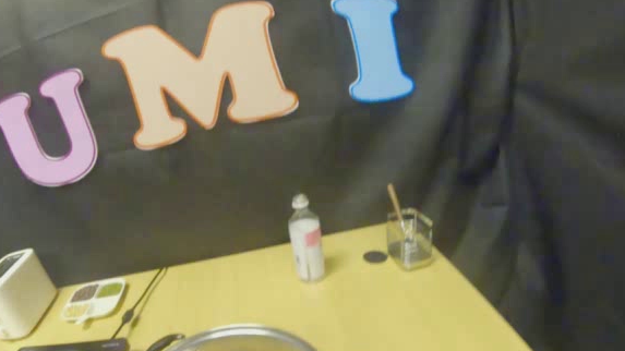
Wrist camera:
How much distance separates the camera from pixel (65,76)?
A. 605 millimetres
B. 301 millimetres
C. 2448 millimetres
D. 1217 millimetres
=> A
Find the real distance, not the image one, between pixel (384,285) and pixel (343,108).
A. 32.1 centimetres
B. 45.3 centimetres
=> B
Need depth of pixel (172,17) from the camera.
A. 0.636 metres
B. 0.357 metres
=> A
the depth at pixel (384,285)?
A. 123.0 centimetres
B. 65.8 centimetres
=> B
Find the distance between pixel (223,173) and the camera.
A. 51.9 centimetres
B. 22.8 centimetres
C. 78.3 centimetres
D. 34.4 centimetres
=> C
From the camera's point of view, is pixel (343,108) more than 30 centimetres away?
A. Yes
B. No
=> A
